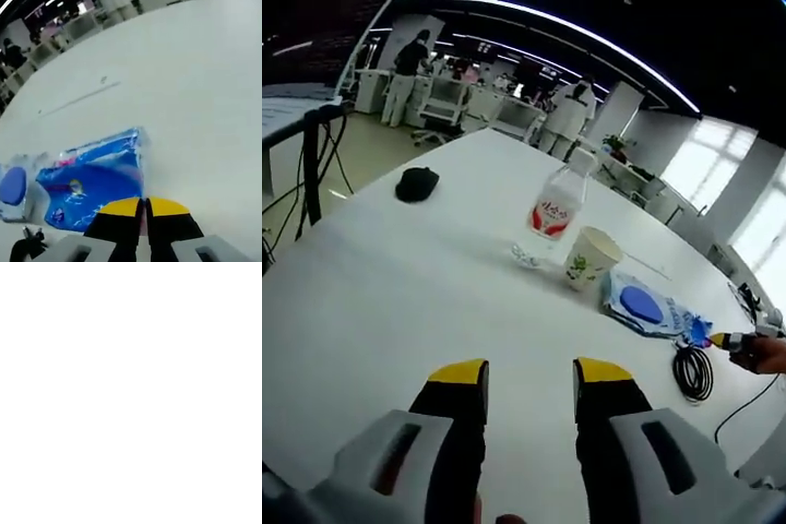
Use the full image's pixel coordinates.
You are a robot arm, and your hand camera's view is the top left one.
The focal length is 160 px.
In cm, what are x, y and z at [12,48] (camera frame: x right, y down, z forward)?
(-231.1, -151.6, 222.6)

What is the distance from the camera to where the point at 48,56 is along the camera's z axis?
7.483 feet

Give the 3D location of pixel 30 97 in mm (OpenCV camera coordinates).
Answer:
(-401, -128, 555)

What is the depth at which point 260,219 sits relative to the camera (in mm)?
83

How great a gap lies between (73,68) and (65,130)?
310 millimetres

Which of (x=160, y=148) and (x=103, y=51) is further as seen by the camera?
(x=103, y=51)

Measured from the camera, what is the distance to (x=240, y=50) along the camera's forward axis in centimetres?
20.5

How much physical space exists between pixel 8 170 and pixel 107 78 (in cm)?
28.6

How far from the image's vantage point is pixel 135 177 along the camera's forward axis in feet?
0.415

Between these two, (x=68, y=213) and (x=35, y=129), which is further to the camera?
(x=35, y=129)

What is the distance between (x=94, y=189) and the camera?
14.1 centimetres

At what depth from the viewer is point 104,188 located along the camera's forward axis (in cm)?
13.7

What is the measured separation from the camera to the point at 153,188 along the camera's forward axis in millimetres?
146

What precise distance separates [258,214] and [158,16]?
66.6 centimetres

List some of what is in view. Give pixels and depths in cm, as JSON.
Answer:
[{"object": "blue plastic packet", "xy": [92, 186], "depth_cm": 14.2}, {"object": "wipes pack", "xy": [8, 189], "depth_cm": 22.4}]

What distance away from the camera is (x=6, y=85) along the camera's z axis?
2.913 meters

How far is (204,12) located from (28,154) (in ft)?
2.057

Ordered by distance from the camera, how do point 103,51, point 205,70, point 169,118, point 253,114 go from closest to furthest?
point 253,114 → point 169,118 → point 205,70 → point 103,51
